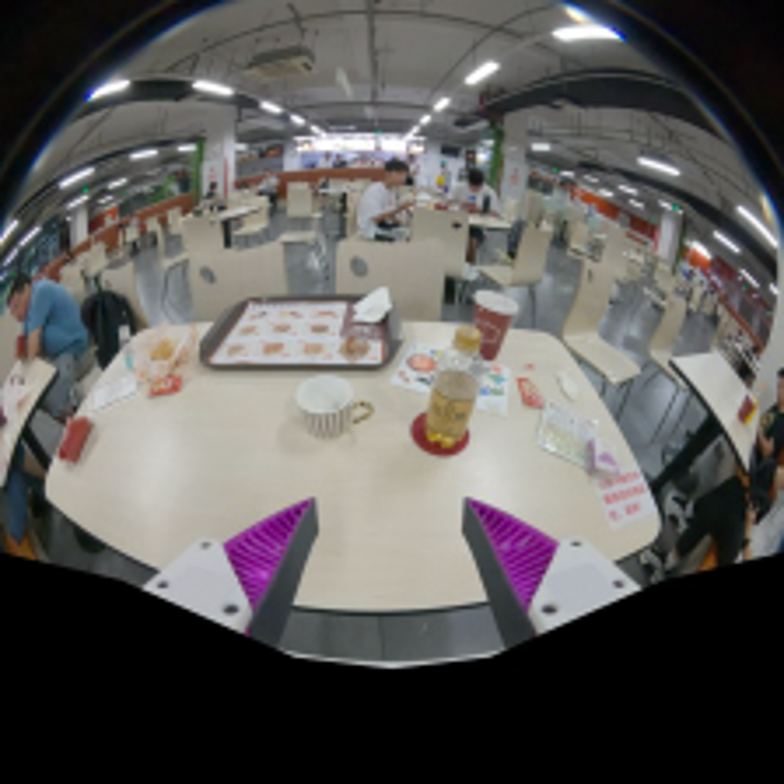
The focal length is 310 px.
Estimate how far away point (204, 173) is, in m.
4.130
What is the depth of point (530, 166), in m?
5.213
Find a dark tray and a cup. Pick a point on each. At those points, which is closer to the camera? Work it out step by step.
Dark tray: pixel (390, 327), depth ≈ 62.7 cm
Cup: pixel (327, 407), depth ≈ 42.5 cm
Comparison: 42.5 < 62.7
Closer: cup
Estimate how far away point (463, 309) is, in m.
2.533
